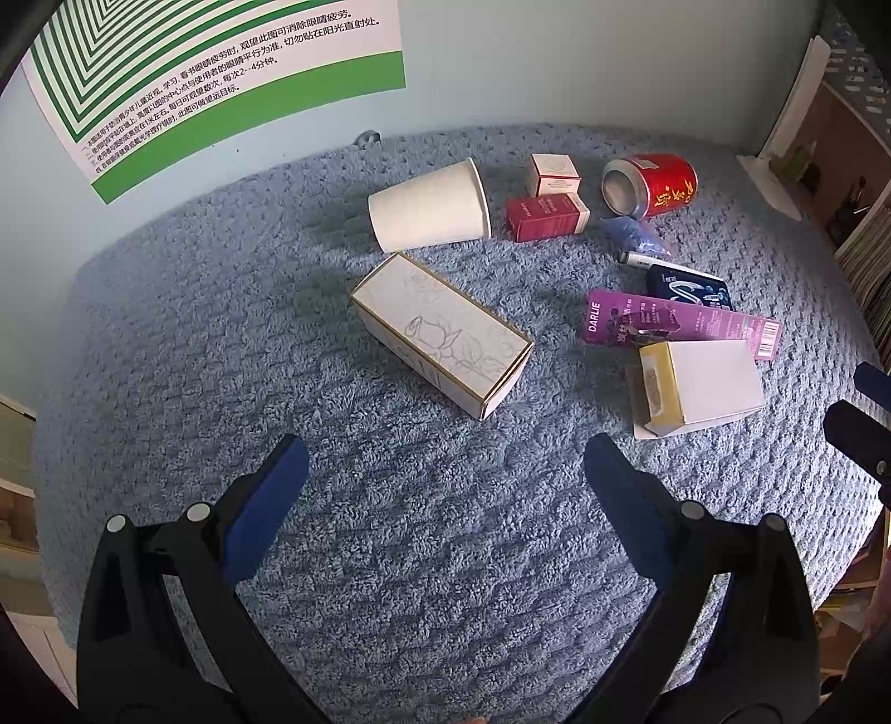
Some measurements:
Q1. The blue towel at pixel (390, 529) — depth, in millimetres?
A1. ~197 millimetres.

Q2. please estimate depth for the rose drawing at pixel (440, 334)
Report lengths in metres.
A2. ~0.200 metres.

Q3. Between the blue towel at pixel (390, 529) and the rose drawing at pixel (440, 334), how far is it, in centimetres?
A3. ~12.9 centimetres.

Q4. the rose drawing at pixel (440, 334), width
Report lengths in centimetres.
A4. ~2.3 centimetres.

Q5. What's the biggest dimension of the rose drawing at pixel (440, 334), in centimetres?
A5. ~6.1 centimetres.

